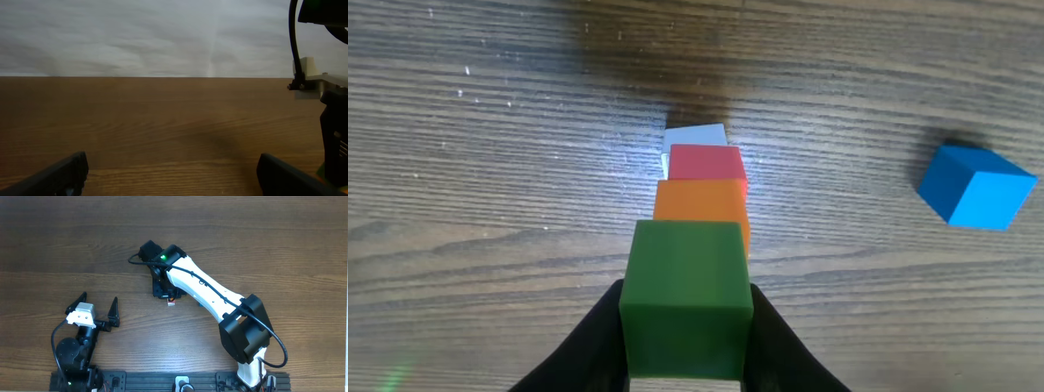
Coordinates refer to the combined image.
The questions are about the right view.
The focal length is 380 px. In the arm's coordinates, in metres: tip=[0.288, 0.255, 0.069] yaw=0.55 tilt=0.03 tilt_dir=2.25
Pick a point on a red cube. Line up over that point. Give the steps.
Red cube: at (705, 161)
Going straight down, the gripper lands at: (685, 303)
Error right in the picture ≈ 0.006 m
Error up in the picture ≈ 0.021 m
Picture right, in the arm's axes = (cos(yaw), sin(yaw)) = (cos(0.55), sin(0.55)) = (0.853, 0.523)
Picture up, in the arm's axes = (-sin(yaw), cos(yaw)) = (-0.523, 0.853)
Move = error right · picture right + error up · picture up = 0.006 · (0.853, 0.523) + 0.021 · (-0.523, 0.853) = (-0.006, 0.021) m
Target = tip + move = (0.288, 0.255) + (-0.006, 0.021) = (0.282, 0.276) m
Length of the move = √((-0.006)² + 0.021²) = 0.022 m
Lined up already (within 0.02 m)? 0.022 ≥ 0.02, so no
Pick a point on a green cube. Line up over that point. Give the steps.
Green cube: at (686, 287)
Going straight down, the gripper lands at: (685, 303)
Error right in the picture ≈ 0.000 m
Error up in the picture ≈ 0.017 m
Picture right, in the arm's axes = (cos(yaw), sin(yaw)) = (cos(0.55), sin(0.55)) = (0.853, 0.523)
Picture up, in the arm's axes = (-sin(yaw), cos(yaw)) = (-0.523, 0.853)
Move = error right · picture right + error up · picture up = 0.000 · (0.853, 0.523) + 0.017 · (-0.523, 0.853) = (-0.009, 0.015) m
Target = tip + move = (0.288, 0.255) + (-0.009, 0.015) = (0.279, 0.270) m
Length of the move = √((-0.009)² + 0.015²) = 0.017 m
Lined up already (within 0.02 m)? 0.017 < 0.02, so yes
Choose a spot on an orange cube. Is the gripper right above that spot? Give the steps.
Orange cube: at (703, 200)
Going straight down, the gripper lands at: (685, 303)
Error right in the picture ≈ 0.004 m
Error up in the picture ≈ 0.018 m
Picture right, in the arm's axes = (cos(yaw), sin(yaw)) = (cos(0.55), sin(0.55)) = (0.853, 0.523)
Picture up, in the arm's axes = (-sin(yaw), cos(yaw)) = (-0.523, 0.853)
Move = error right · picture right + error up · picture up = 0.004 · (0.853, 0.523) + 0.018 · (-0.523, 0.853) = (-0.006, 0.017) m
Target = tip + move = (0.288, 0.255) + (-0.006, 0.017) = (0.282, 0.272) m
Length of the move = √((-0.006)² + 0.017²) = 0.018 m
Lined up (within 0.02 m)? 0.018 < 0.02, so yes
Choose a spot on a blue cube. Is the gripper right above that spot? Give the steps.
Blue cube: at (976, 185)
Going straight down, the gripper lands at: (685, 303)
Error right in the picture ≈ 0.115 m
Error up in the picture ≈ 0.007 m
Picture right, in the arm's axes = (cos(yaw), sin(yaw)) = (cos(0.55), sin(0.55)) = (0.853, 0.523)
Picture up, in the arm's axes = (-sin(yaw), cos(yaw)) = (-0.523, 0.853)
Move = error right · picture right + error up · picture up = 0.115 · (0.853, 0.523) + 0.007 · (-0.523, 0.853) = (0.094, 0.066) m
Target = tip + move = (0.288, 0.255) + (0.094, 0.066) = (0.382, 0.321) m
Length of the move = √(0.094² + 0.066²) = 0.115 m
Lined up (within 0.02 m)? 0.115 ≥ 0.02, so no
